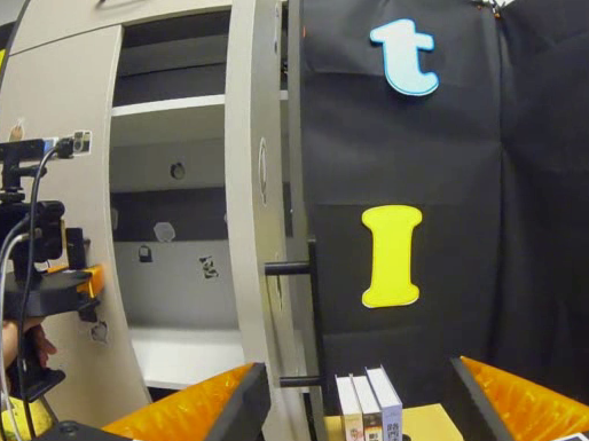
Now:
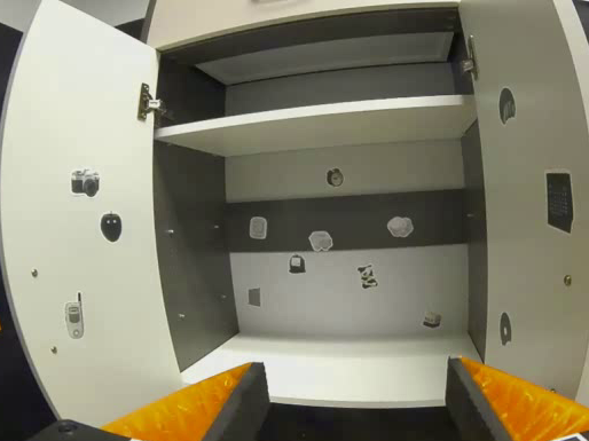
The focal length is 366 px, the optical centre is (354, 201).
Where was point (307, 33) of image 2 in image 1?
[141, 36]
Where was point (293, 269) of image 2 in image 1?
[142, 259]
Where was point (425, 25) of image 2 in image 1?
hidden
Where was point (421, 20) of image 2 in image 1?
hidden
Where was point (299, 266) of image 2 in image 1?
[147, 256]
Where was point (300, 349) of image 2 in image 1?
[148, 336]
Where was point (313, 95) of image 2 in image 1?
[161, 92]
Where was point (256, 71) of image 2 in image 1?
hidden
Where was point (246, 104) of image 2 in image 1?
hidden
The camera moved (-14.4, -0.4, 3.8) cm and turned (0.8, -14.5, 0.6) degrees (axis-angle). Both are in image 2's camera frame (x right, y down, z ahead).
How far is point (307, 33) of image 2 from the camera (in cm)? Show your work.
In image 1: (141, 36)
Lens distortion: too large to triangulate
Depth by eye ≈ 48.1 cm
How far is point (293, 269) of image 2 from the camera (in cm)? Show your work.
In image 1: (142, 259)
Lens distortion: too large to triangulate
Depth by eye ≈ 73.8 cm
